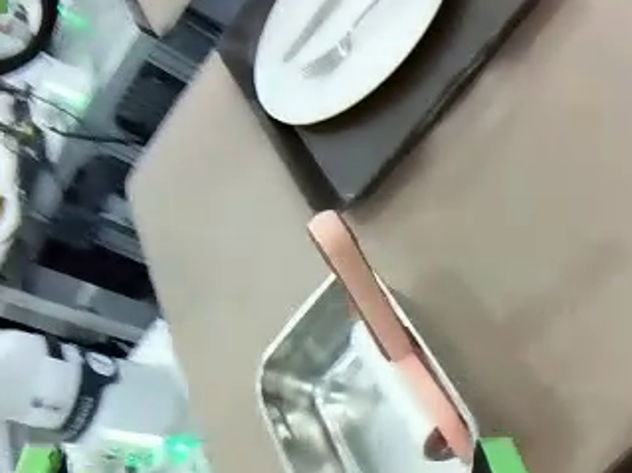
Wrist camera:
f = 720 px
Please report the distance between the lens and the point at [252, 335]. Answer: 61.9 cm or so.
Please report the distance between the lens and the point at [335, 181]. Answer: 60.4 cm or so.
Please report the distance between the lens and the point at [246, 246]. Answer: 67.8 cm or so.
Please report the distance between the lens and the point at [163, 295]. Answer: 75.9 cm or so.
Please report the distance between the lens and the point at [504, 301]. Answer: 44.2 cm or so.
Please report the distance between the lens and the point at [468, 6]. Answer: 55.7 cm or so.
